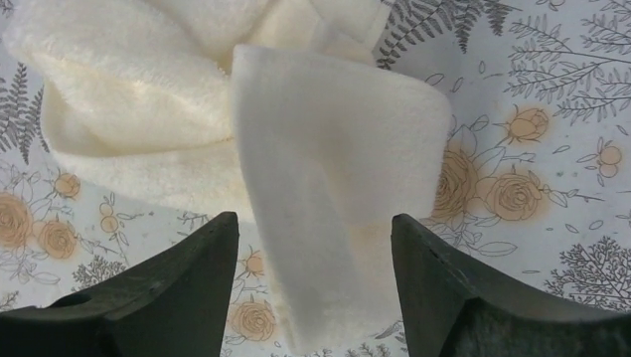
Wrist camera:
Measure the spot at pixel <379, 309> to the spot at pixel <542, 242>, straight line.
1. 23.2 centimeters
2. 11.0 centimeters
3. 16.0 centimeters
2.
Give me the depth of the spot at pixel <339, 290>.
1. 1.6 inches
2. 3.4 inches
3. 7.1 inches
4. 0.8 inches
3.
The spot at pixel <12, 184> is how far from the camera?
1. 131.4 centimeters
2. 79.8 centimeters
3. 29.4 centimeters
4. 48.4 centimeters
3.
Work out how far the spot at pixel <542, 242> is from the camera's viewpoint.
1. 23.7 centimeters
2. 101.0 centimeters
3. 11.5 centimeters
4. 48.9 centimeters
1.
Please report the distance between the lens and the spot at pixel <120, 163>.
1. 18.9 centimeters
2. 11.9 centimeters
1.
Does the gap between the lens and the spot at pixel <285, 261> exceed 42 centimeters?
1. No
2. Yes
1.
